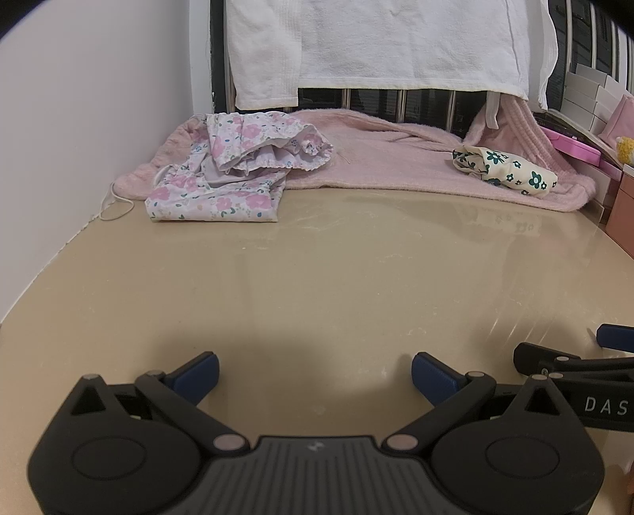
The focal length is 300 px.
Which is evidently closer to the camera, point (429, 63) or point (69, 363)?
point (69, 363)

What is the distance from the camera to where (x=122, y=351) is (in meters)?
0.156

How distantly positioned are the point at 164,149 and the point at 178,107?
0.190 m

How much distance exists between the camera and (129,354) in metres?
0.155

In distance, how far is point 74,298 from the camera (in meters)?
0.193

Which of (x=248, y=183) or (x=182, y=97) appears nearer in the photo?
(x=248, y=183)

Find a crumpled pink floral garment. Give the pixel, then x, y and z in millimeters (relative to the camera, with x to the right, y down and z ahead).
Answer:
(233, 174), at (-94, -128, 306)

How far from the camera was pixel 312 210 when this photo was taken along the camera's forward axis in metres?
0.307

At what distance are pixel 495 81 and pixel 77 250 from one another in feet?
2.493

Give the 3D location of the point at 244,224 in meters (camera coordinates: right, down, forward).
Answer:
(-0.073, -0.063, 0.284)

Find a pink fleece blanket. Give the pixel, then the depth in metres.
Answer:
(396, 166), 0.408 metres

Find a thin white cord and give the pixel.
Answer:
(114, 205)

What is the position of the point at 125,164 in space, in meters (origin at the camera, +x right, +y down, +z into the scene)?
(-0.321, -0.205, 0.386)

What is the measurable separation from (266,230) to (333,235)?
0.207ft

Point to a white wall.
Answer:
(79, 138)

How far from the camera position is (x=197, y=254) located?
242mm

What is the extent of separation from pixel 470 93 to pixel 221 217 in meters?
0.653

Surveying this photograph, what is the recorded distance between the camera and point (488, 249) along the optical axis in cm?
25.6

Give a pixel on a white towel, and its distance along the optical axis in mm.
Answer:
(376, 43), 429 mm

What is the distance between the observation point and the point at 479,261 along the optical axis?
239 mm

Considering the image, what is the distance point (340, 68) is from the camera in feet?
1.530

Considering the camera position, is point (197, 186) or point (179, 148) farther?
point (179, 148)
